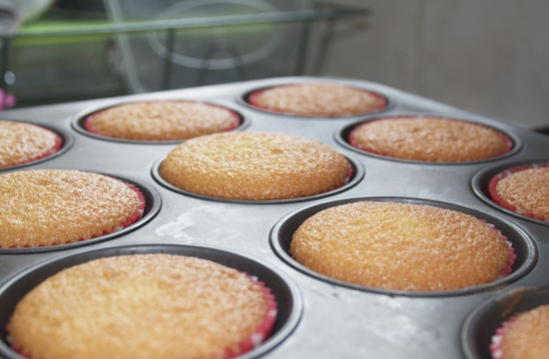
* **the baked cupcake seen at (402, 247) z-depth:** 225 millimetres
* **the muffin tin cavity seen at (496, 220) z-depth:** 246 millimetres
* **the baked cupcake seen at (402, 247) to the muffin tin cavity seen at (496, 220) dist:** 39 millimetres
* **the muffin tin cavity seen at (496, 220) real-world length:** 77 millimetres
